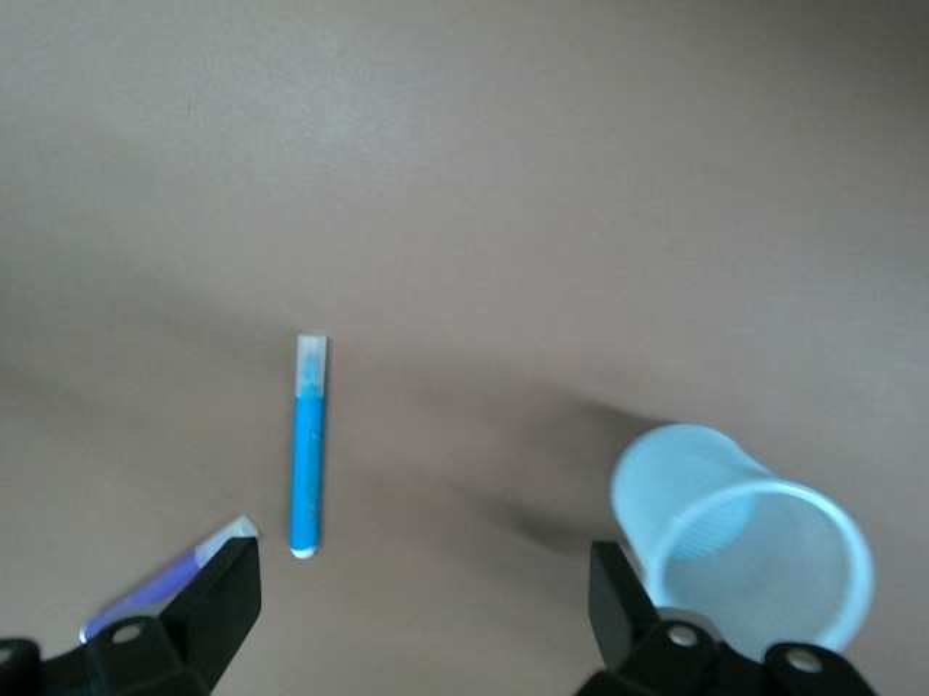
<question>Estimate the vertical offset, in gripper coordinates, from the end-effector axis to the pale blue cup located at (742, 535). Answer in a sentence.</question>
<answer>Move the gripper 0.061 meters down.</answer>
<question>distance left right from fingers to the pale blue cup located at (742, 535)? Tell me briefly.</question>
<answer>0.166 meters right, approximately.</answer>
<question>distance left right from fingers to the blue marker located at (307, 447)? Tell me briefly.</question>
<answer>0.079 meters left, approximately.</answer>
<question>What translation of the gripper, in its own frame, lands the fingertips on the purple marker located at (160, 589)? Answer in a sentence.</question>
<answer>It's 0.174 meters left, 0.104 meters down and 0.163 meters forward in the gripper's frame.</answer>
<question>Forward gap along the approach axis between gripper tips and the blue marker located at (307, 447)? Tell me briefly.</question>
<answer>Close to 0.154 meters.</answer>
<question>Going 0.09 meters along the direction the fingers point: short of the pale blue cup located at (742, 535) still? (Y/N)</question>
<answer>Y</answer>
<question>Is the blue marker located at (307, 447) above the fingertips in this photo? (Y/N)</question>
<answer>Y.</answer>
